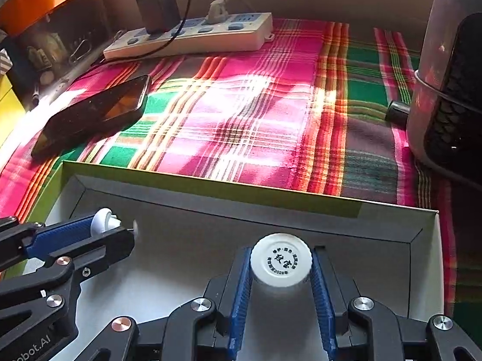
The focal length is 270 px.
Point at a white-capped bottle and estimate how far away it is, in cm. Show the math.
Position in the image: (280, 262)
Endpoints: (250, 260), (312, 260)
Size in the image = 312 − 250 = 62 px
Physical size ≈ 2.6 cm
Distance = focal length × physical size / size in the image = 270 × 2.6 / 62 = 11.3 cm
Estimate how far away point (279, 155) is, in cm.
17.9
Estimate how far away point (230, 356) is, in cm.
6.5
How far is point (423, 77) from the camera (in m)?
0.125
